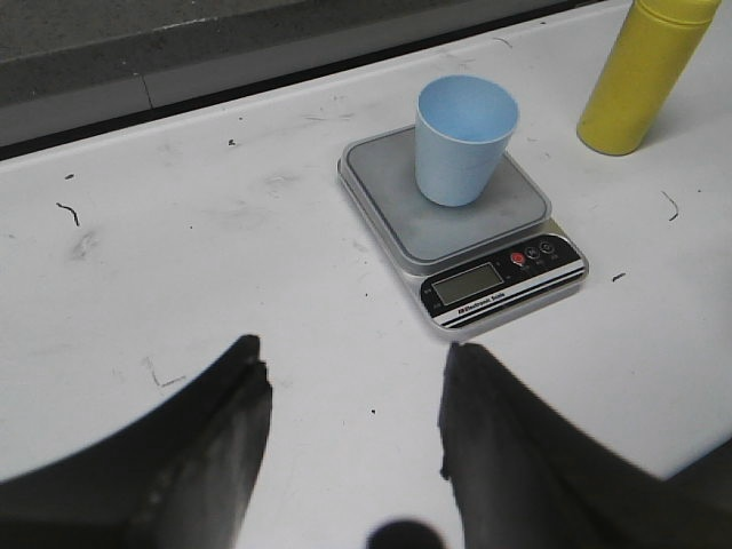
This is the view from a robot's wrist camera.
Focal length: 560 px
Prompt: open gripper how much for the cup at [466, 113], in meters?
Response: About 0.069m.

